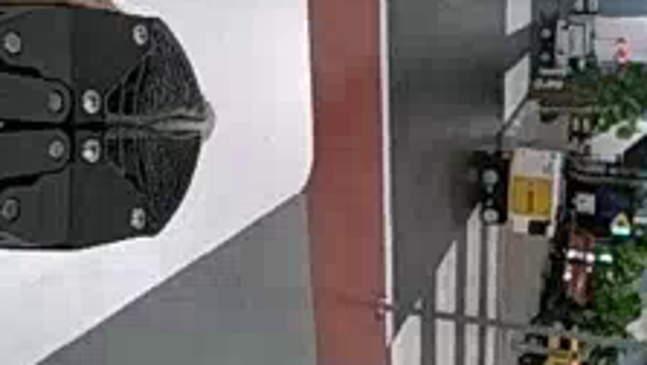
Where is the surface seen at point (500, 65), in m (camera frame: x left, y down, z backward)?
(-1.832, -1.211, -6.269)

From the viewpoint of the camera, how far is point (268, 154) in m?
0.564

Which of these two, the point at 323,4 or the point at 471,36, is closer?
the point at 323,4

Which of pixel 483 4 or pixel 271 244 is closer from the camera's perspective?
pixel 271 244

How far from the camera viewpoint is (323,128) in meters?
2.627

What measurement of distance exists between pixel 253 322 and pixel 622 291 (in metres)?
9.903

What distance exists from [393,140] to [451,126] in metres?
1.295

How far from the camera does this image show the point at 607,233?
511.17 inches

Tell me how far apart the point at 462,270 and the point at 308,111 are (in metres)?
4.815

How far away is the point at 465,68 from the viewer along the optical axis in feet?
15.899

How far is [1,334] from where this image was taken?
14.04 inches

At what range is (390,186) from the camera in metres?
3.474

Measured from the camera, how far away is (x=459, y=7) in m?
4.564

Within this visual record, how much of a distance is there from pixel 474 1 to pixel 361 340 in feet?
9.844

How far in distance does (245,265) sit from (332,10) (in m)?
1.121

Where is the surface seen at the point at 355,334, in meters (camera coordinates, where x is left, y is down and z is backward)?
(-0.171, 0.749, -3.211)

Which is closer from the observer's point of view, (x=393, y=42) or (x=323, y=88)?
(x=323, y=88)

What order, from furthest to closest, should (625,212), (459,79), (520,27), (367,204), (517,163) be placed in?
(625,212), (520,27), (517,163), (459,79), (367,204)

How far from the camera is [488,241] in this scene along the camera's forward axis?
6.267m

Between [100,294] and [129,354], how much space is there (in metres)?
1.346

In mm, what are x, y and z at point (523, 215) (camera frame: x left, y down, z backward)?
(-1787, 302, -5480)

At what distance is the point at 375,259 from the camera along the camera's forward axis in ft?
11.043

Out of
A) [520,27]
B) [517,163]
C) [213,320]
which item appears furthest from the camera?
[520,27]
